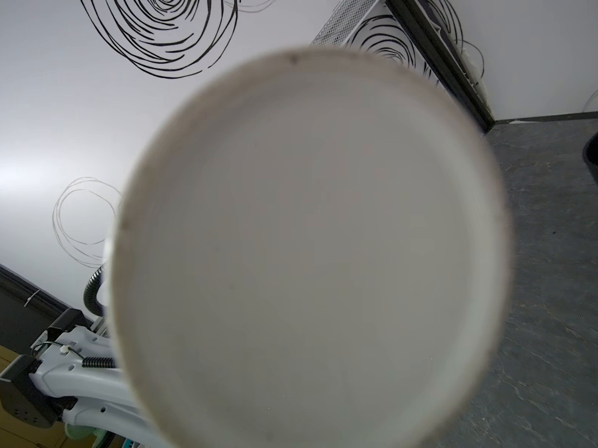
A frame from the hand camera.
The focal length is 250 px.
Input: How far back from the lens is point (5, 212)?
Output: 0.517 m
Input: How far back from the lens is point (25, 237)?
Output: 0.537 m
Input: How far back from the lens is point (66, 210)?
Output: 0.538 m
Input: How far back from the lens is point (529, 243)?
Output: 0.372 m
Input: How far back from the lens is point (502, 82)?
Output: 0.548 m
